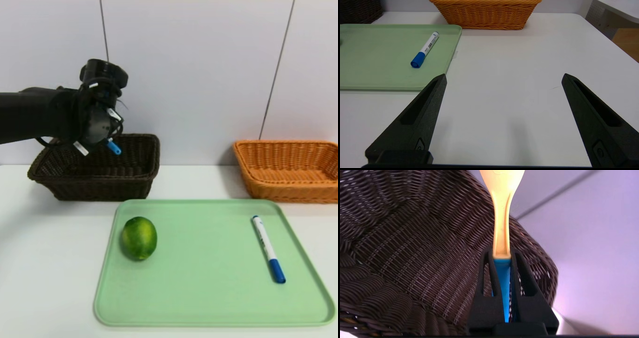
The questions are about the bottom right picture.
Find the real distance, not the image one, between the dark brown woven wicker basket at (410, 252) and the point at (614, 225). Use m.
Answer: Approximately 0.286 m.
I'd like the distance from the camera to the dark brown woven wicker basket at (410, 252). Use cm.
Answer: Approximately 23.4 cm.
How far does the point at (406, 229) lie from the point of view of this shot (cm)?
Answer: The depth is 23.8 cm.
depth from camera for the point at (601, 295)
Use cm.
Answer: It's roughly 28.6 cm from the lens.
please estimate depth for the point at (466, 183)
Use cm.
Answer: Its depth is about 20.4 cm.
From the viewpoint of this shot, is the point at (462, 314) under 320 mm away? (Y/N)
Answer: Y
